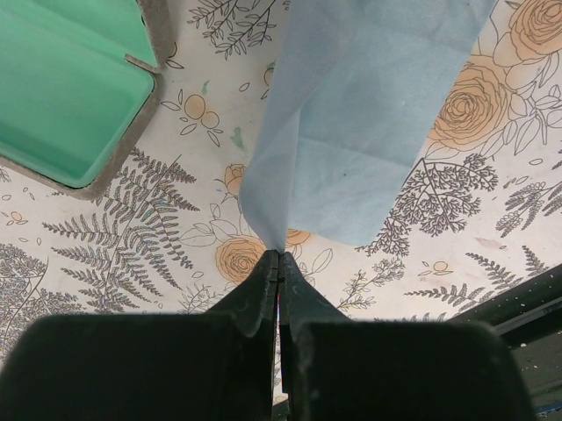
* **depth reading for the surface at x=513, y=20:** 5.4 inches
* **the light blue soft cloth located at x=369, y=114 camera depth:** 6.4 inches
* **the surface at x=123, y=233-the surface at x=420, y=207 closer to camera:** the surface at x=420, y=207
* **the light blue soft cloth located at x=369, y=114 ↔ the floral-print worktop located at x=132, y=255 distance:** 6.9 inches
